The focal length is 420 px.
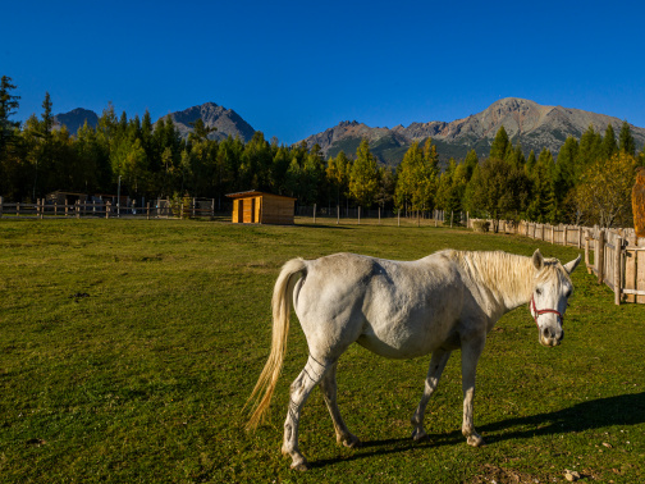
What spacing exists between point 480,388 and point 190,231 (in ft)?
79.0

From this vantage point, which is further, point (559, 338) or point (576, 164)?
point (576, 164)

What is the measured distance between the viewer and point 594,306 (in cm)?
1141

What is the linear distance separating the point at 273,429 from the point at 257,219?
33.8 meters

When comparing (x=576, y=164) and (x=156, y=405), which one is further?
(x=576, y=164)

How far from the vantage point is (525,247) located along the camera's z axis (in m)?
28.4

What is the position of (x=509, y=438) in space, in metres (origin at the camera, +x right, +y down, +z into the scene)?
(2.07, 2.17, 4.50)

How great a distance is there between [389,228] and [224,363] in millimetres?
36064

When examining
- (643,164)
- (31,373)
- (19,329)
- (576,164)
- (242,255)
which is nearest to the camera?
(31,373)

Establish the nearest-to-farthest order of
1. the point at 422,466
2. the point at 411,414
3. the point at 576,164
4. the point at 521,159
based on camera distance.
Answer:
the point at 422,466, the point at 411,414, the point at 576,164, the point at 521,159

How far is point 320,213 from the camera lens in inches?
2973

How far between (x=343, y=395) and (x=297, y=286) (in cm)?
224

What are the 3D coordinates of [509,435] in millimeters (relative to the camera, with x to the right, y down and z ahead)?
(2098, 2167, 4563)

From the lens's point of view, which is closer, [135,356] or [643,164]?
[135,356]

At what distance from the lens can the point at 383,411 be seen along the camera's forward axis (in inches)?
204

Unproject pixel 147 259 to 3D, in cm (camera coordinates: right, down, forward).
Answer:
(-724, 72, 1772)

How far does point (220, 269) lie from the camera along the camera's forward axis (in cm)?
1601

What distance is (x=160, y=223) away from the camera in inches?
1185

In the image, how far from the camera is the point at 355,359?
7.25 meters

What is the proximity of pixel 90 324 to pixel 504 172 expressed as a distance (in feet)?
151

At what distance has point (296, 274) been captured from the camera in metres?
4.45

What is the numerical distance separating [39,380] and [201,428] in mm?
2953

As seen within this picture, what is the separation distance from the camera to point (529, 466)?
3.93 m
